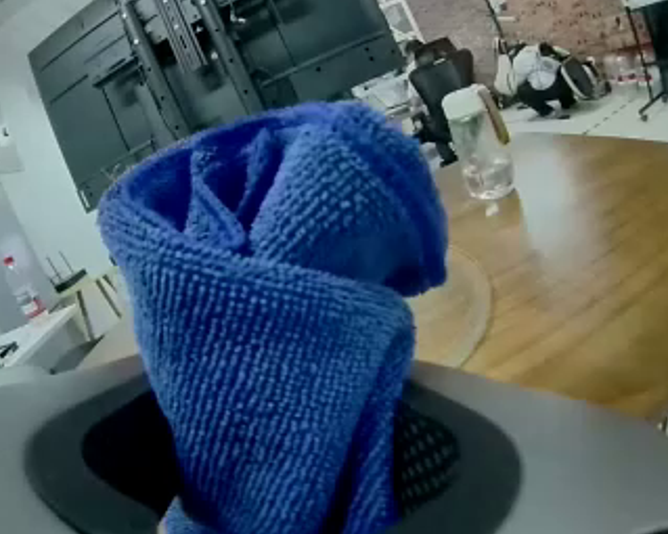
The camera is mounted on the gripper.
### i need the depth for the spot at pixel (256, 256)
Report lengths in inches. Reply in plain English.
I'd estimate 2.6 inches.

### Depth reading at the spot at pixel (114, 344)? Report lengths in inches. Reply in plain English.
About 19.8 inches.

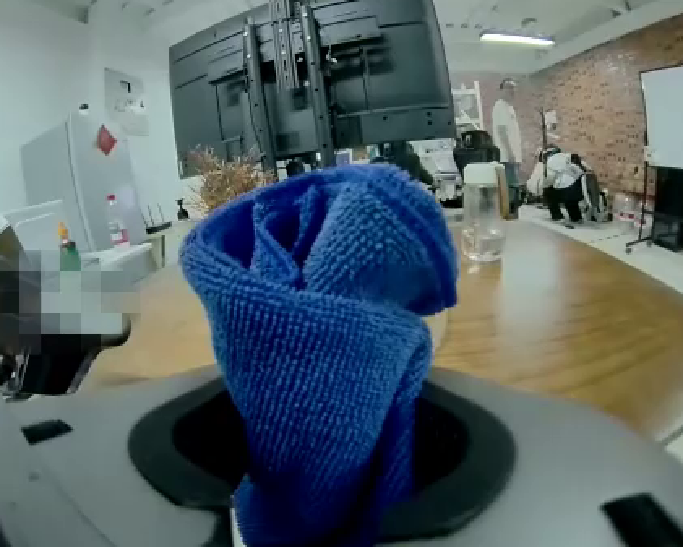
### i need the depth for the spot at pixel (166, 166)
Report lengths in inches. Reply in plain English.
I'd estimate 71.5 inches.

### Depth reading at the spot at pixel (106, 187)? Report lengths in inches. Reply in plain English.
About 39.7 inches.

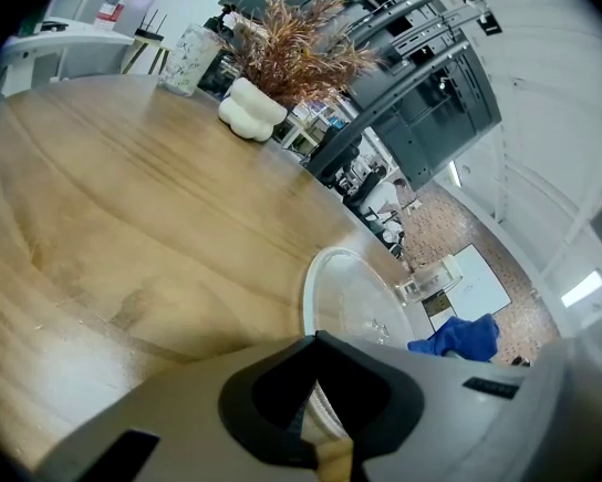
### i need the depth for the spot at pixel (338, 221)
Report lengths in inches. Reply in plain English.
I'd estimate 13.3 inches.

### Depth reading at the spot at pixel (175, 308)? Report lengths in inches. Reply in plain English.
About 2.9 inches.

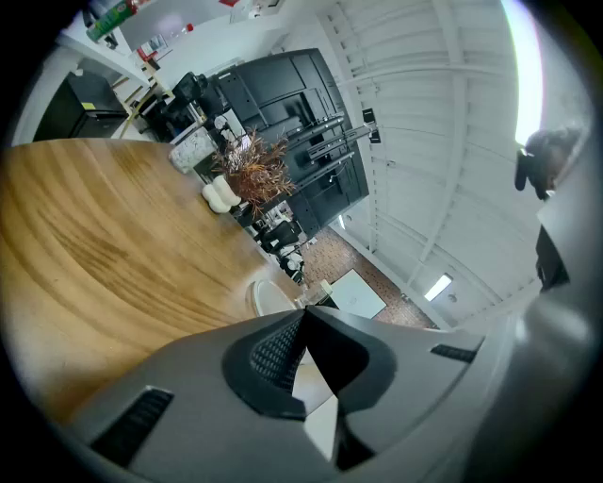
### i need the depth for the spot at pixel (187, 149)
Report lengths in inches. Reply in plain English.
I'd estimate 9.9 inches.

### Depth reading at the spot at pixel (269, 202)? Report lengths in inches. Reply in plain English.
About 28.1 inches.

